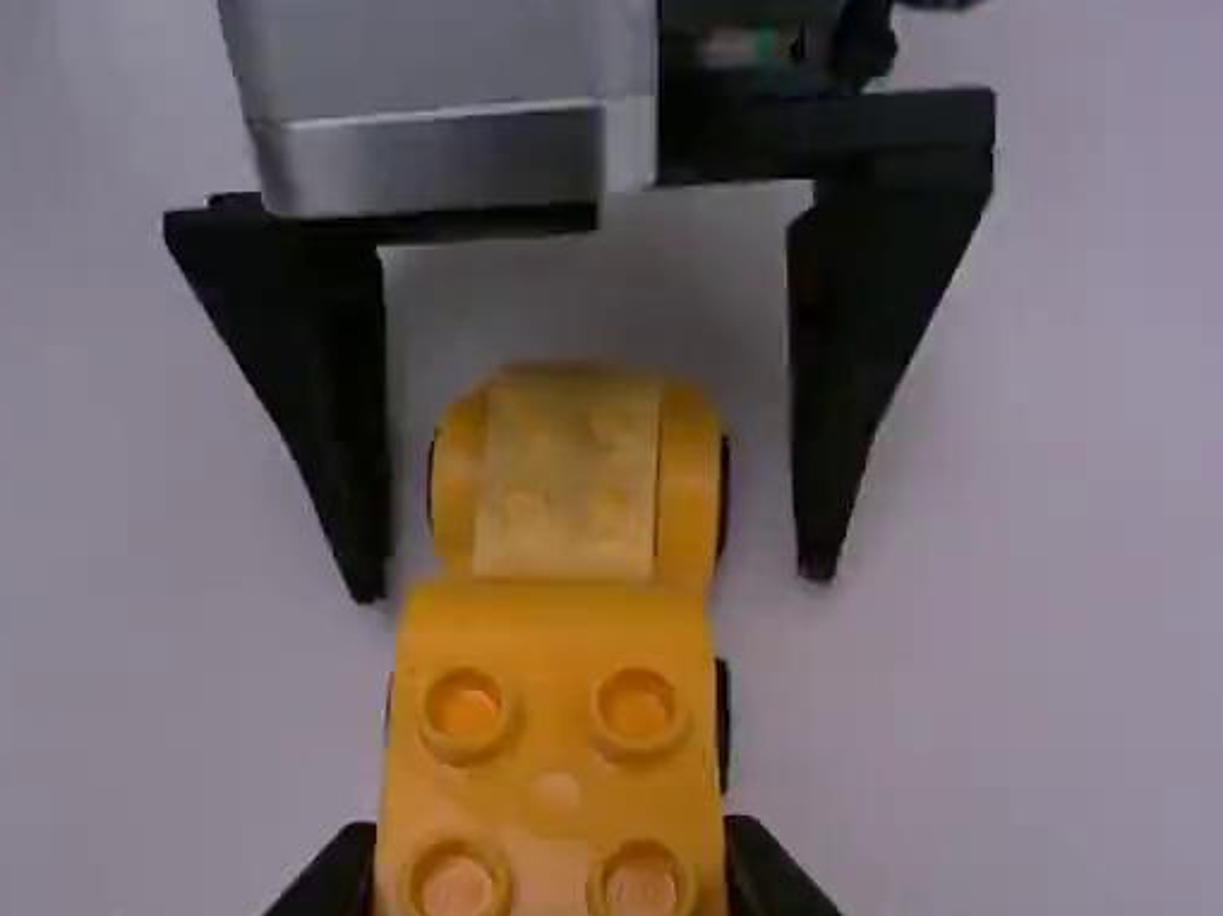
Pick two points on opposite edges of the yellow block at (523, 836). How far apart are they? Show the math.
Physical size ≈ 3.1 cm
Opposite edges: (380, 836), (720, 836)
Size in pixels = 720 − 380 = 340 px
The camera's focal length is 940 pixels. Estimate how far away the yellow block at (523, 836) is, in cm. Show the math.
Depth = focal length × physical size ÷ size in pixels = 940 × 3.1 ÷ 340 = 8.6 cm
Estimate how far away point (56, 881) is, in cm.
18.7
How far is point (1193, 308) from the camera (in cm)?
21.7
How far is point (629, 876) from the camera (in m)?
0.083
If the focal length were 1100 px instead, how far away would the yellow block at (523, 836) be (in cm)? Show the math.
Depth = focal length × physical size ÷ size in pixels = 1100 × 3.1 ÷ 340 = 10.0 cm
